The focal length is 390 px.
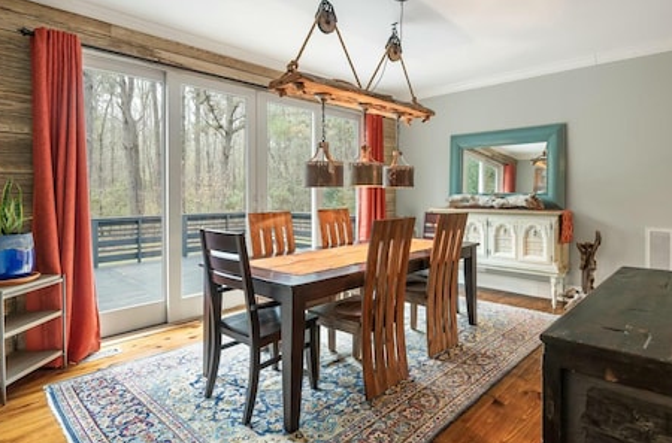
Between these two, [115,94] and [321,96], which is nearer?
[321,96]

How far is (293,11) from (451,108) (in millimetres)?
2569

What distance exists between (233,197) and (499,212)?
274cm

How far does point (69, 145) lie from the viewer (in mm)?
2867

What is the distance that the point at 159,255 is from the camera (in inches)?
139

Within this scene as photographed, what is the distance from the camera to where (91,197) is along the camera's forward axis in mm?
3200

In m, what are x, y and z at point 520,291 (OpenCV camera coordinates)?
(2.12, 0.79, 4.23)

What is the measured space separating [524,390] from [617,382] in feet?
6.04

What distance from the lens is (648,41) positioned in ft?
9.93

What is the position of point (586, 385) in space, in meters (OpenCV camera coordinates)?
(0.47, 0.30, 0.69)

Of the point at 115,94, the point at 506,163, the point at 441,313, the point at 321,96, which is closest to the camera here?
the point at 321,96

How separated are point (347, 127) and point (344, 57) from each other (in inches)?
45.5

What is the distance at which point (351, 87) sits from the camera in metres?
2.28

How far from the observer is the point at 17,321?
264 cm

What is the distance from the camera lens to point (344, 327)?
2.29m

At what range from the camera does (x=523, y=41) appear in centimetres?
317

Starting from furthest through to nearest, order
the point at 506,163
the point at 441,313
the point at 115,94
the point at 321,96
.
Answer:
1. the point at 506,163
2. the point at 115,94
3. the point at 441,313
4. the point at 321,96

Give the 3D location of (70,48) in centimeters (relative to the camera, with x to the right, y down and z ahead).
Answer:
(-178, -120, 284)

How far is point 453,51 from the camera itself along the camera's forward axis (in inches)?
138

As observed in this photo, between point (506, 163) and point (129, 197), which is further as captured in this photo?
point (506, 163)

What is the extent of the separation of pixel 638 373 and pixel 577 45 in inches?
143

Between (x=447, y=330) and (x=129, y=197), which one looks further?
(x=129, y=197)

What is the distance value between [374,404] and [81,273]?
2.21m
